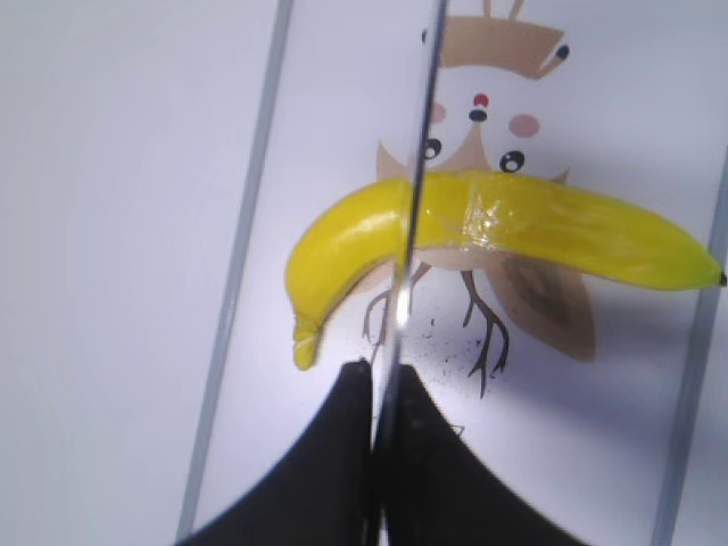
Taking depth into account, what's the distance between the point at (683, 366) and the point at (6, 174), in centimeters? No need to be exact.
About 37 centimeters.
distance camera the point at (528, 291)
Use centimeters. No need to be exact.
About 25 centimeters.
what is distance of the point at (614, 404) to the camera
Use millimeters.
About 244 millimeters.
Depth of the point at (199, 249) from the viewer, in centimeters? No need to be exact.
About 30 centimeters.
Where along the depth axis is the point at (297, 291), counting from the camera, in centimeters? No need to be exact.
About 25 centimeters.
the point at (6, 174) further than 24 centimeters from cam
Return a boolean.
True
